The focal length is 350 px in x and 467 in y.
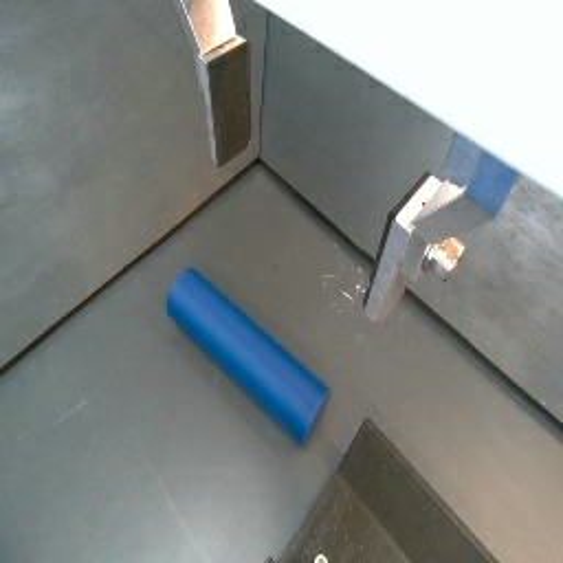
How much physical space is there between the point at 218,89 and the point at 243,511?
22.0 centimetres

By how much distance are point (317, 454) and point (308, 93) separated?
290 millimetres

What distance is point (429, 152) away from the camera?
32.6cm

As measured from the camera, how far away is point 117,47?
0.34 m

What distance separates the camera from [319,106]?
0.39 metres

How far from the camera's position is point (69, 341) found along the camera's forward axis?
12.65 inches

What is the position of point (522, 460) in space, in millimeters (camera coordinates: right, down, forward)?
(196, 105, 270)

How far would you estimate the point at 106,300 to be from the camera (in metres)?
0.34

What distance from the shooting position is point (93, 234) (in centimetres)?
33.5

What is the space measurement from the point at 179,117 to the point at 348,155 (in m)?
0.19

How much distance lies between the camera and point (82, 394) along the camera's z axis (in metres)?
0.30

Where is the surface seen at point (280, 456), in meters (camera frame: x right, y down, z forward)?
(0.004, 0.103, 0.274)

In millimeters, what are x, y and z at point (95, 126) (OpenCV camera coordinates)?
(-174, -115, 331)

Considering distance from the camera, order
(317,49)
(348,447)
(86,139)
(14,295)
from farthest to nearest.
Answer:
(317,49)
(86,139)
(14,295)
(348,447)

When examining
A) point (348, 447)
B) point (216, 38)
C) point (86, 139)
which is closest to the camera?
point (216, 38)

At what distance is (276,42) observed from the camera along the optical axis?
1.364ft

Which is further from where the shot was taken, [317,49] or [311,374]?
[317,49]

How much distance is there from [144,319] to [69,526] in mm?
137

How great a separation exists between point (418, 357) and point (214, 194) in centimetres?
26.0

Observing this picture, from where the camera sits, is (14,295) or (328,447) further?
(14,295)

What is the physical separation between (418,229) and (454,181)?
1.5 centimetres

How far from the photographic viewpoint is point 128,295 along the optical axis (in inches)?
13.58

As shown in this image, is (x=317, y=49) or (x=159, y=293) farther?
(x=317, y=49)
